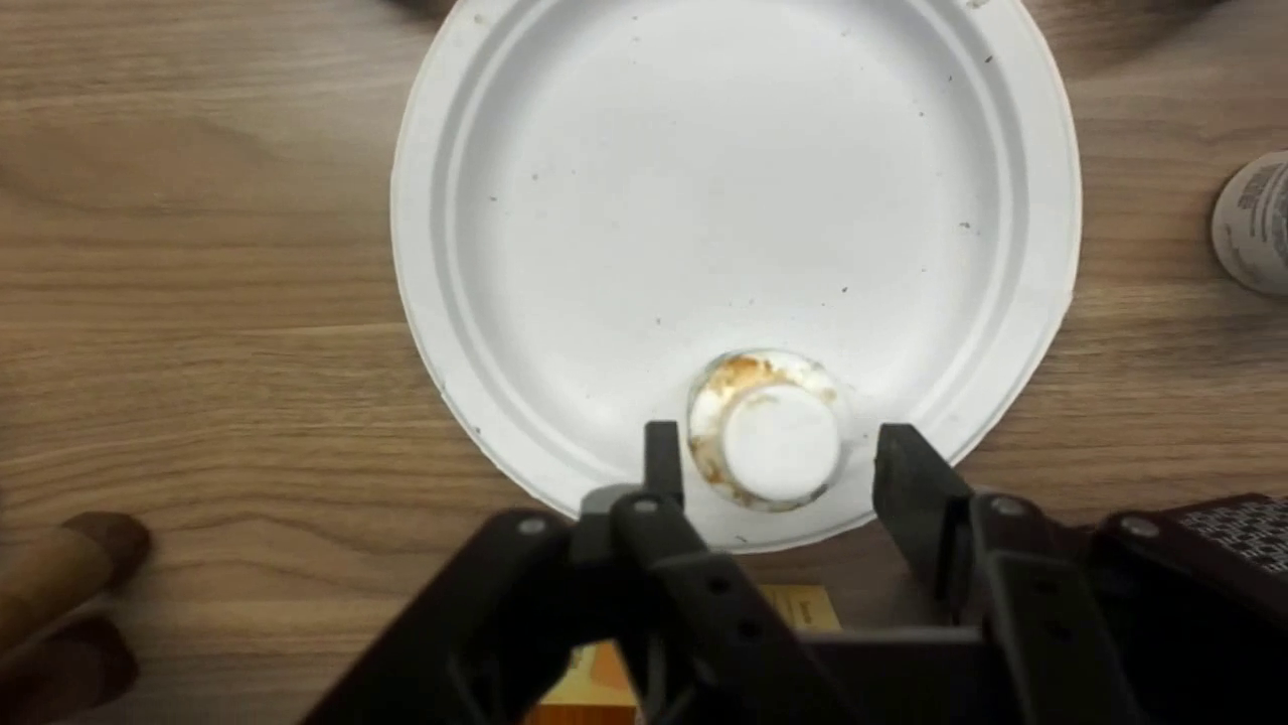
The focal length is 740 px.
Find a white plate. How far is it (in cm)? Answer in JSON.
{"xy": [708, 177], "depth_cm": 25.4}
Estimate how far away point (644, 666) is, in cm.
11.0
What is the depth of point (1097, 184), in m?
0.244
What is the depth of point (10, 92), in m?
0.272
